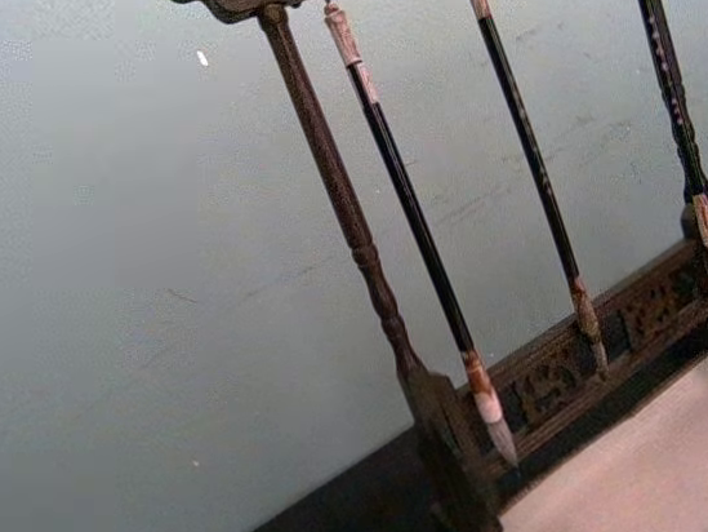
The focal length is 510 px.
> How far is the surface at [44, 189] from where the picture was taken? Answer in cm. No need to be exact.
Maybe 35 centimetres.
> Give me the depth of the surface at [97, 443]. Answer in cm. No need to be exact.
Close to 37 centimetres.
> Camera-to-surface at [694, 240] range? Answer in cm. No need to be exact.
Roughly 35 centimetres from the viewpoint.
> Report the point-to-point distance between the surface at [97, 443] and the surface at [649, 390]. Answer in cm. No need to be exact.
The distance is about 43 centimetres.
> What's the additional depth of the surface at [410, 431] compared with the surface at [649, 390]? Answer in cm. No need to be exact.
6 centimetres farther.
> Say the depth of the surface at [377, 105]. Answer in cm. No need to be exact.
24 centimetres, roughly.
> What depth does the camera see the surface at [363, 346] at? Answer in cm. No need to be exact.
About 44 centimetres.
